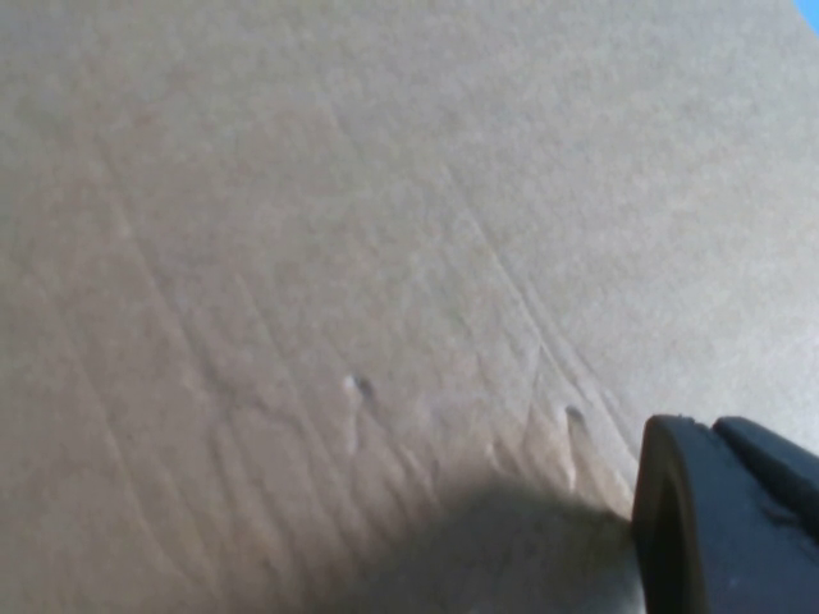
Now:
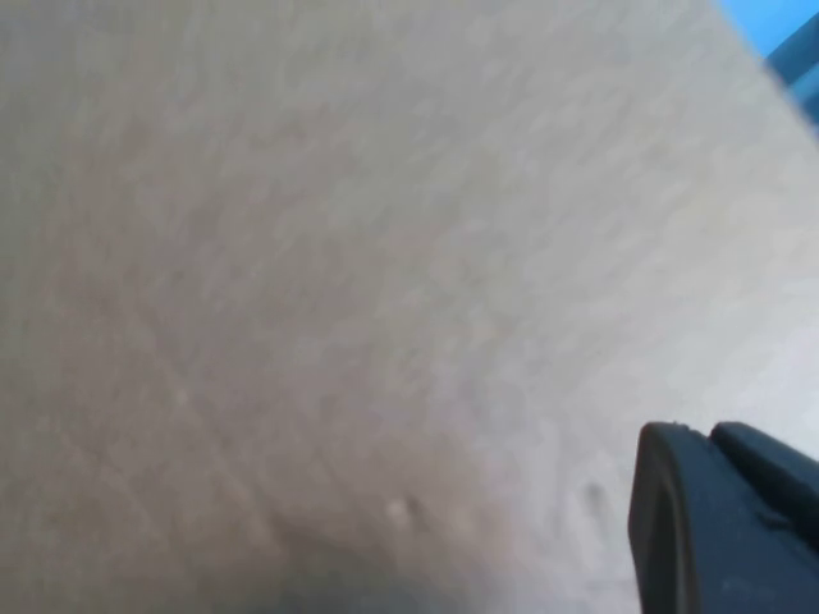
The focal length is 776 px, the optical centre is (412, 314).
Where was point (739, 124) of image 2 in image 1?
out of view
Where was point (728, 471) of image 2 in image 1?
on the gripper
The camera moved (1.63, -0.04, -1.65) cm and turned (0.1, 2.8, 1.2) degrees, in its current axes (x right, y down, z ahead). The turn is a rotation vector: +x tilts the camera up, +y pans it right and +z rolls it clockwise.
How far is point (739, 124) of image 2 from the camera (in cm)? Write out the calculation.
Match in image 1: out of view, so can't triangulate
Depth ≈ 52.4 cm
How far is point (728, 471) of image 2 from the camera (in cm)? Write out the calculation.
Match in image 1: it moves with the camera, so can't triangulate
Depth ≈ 9.8 cm
